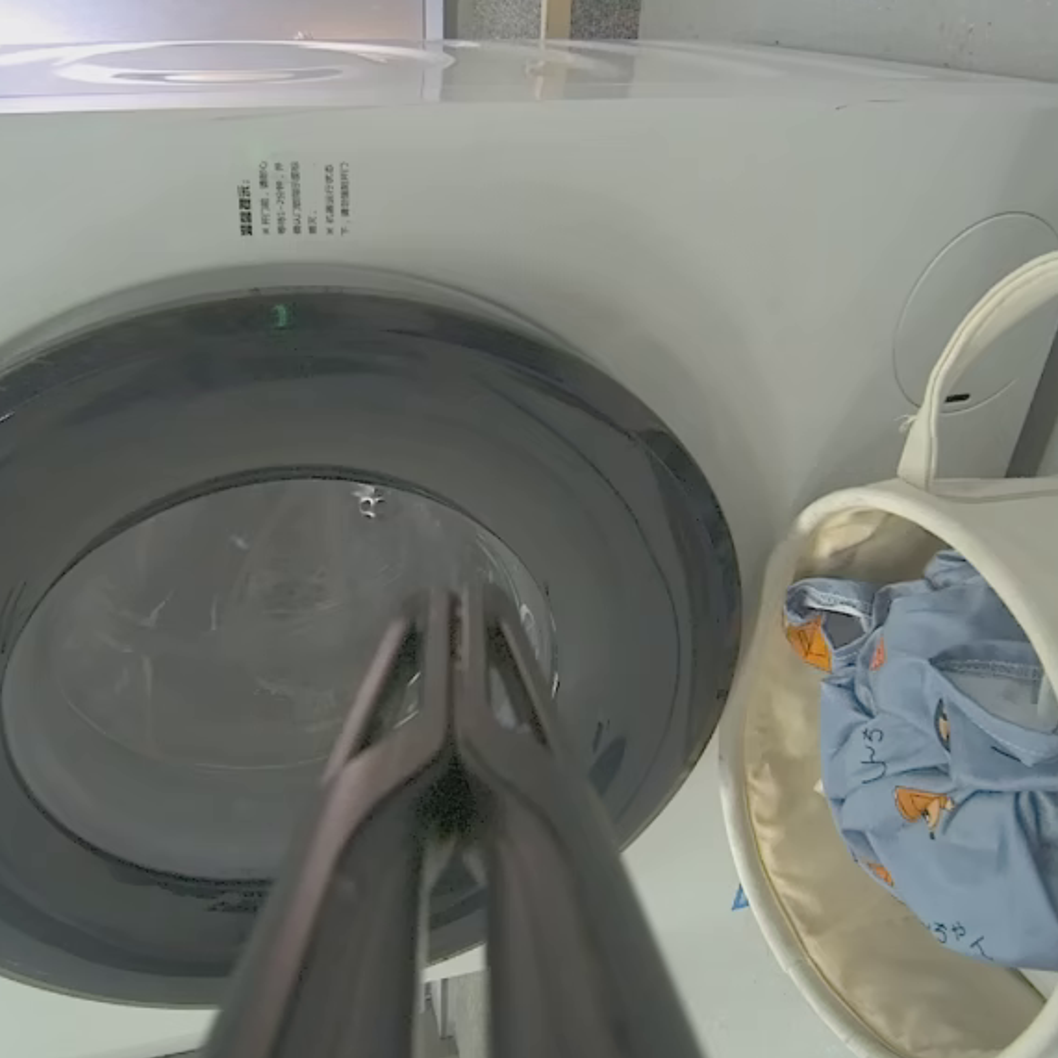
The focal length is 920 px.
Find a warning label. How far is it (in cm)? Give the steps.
Pixel: (291, 191)
Endpoints: (236, 197), (351, 197)
Size in pixels = 351 - 236 = 115 px
True size: about 4.4 cm
Depth = focal length * true size / size in pixels = 920 * 4.4 / 115 = 35.2 cm
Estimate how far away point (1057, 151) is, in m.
0.424
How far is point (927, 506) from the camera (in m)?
0.366
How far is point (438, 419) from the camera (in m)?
0.379
